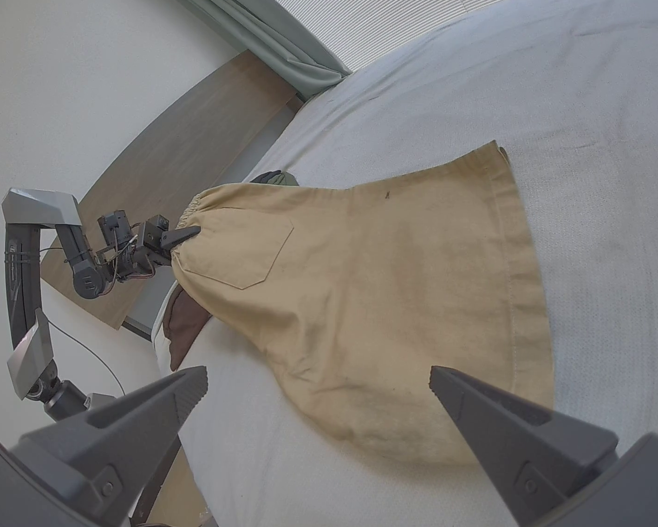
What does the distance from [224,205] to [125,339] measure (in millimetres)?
819

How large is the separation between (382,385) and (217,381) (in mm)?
258

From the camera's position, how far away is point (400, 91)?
46.1cm

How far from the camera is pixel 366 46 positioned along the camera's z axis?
0.928 metres

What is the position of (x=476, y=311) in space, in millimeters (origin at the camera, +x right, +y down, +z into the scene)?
(103, 34, 153)

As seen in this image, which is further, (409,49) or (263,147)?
(263,147)

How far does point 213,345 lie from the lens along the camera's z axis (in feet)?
1.231

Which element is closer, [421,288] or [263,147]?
[421,288]

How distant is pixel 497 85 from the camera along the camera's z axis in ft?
0.828

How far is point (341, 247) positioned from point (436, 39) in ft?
2.707

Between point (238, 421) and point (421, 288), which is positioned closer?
point (421, 288)

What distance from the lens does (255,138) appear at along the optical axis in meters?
1.075

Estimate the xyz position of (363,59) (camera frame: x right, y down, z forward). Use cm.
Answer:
(19.3, -104.2, 99.1)

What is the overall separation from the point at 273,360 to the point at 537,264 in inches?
9.94

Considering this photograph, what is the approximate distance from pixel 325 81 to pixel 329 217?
1.129m

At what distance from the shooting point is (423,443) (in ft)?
0.420

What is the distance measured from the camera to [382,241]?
0.832 feet

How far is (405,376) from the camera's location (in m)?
0.163

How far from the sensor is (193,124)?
2.871 feet

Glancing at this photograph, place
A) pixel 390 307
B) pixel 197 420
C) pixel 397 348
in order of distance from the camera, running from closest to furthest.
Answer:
pixel 397 348 < pixel 390 307 < pixel 197 420

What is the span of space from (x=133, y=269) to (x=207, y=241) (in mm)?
169

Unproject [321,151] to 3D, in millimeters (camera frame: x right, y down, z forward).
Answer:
(-17, -270, 547)

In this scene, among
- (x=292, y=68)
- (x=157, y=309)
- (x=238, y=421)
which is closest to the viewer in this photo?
(x=238, y=421)
